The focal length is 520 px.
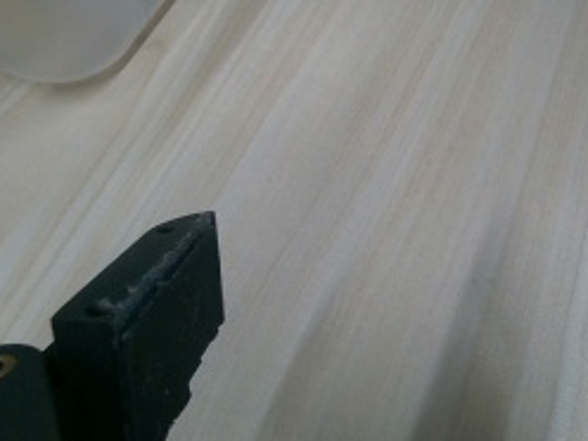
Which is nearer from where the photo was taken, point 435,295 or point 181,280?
point 181,280

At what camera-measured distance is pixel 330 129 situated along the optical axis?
164 millimetres

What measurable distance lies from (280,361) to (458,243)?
5.9 cm

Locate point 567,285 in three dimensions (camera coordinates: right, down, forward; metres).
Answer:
(0.076, 0.018, 0.134)

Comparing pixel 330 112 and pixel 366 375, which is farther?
pixel 330 112

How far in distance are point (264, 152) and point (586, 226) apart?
0.327 ft

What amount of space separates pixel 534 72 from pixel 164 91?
4.92 inches

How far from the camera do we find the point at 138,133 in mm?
169

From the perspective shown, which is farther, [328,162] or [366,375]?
[328,162]

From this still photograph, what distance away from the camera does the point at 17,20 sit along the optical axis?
0.463 ft

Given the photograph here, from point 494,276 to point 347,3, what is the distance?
0.114 meters

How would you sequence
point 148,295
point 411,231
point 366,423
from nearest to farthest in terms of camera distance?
point 148,295
point 366,423
point 411,231

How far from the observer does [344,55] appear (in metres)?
0.176

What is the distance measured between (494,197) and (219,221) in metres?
0.081

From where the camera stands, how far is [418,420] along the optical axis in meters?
0.124

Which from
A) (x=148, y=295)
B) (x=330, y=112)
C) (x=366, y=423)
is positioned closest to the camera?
(x=148, y=295)

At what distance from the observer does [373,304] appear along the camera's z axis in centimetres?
13.8

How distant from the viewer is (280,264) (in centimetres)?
14.6

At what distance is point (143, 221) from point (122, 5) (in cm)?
6.5

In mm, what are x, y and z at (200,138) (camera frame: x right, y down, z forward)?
(-28, -26, 166)

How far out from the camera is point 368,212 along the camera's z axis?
0.150 metres

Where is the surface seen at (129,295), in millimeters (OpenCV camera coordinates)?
(-20, 9, 69)

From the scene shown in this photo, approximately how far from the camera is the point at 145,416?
7.0 centimetres
